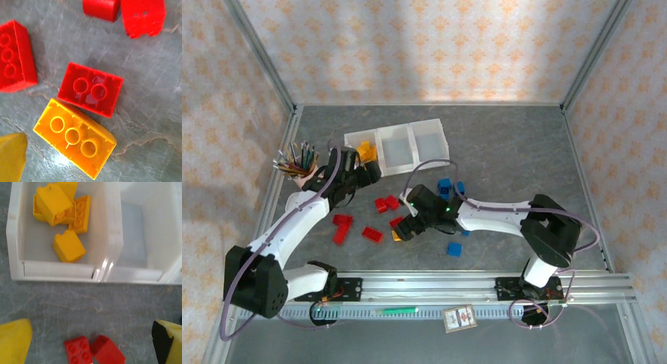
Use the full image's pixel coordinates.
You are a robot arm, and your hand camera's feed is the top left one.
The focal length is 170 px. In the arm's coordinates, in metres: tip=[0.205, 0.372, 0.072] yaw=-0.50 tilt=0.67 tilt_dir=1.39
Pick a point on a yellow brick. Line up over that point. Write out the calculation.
Yellow brick: at (75, 143)
Where the gripper would land: (120, 129)
Gap right in the picture ~ -0.031 m
Gap up in the picture ~ -0.009 m
Picture right, in the arm's axes = (cos(yaw), sin(yaw)) = (cos(-0.50), sin(-0.50)) = (0.878, -0.479)
Picture up, in the arm's axes = (-sin(yaw), cos(yaw)) = (0.479, 0.878)
Move = gap right * picture right + gap up * picture up = -0.031 * (0.878, -0.479) + (-0.009) * (0.479, 0.878) = (-0.032, 0.007) m
Target = tip + move = (0.205, 0.372) + (-0.032, 0.007) = (0.173, 0.379) m
Length of the move = sqrt((-0.032)**2 + 0.007**2) = 0.033 m
Lined up to begin with (within 0.02 m)? 0.033 >= 0.02, so no
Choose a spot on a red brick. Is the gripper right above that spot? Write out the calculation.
Red brick: at (91, 89)
Where the gripper would land: (120, 129)
Gap right in the picture ~ -0.020 m
Gap up in the picture ~ 0.033 m
Picture right, in the arm's axes = (cos(yaw), sin(yaw)) = (cos(-0.50), sin(-0.50)) = (0.878, -0.479)
Picture up, in the arm's axes = (-sin(yaw), cos(yaw)) = (0.479, 0.878)
Move = gap right * picture right + gap up * picture up = -0.020 * (0.878, -0.479) + 0.033 * (0.479, 0.878) = (-0.002, 0.039) m
Target = tip + move = (0.205, 0.372) + (-0.002, 0.039) = (0.203, 0.411) m
Length of the move = sqrt((-0.002)**2 + 0.039**2) = 0.039 m
Lined up (within 0.02 m)? 0.039 >= 0.02, so no
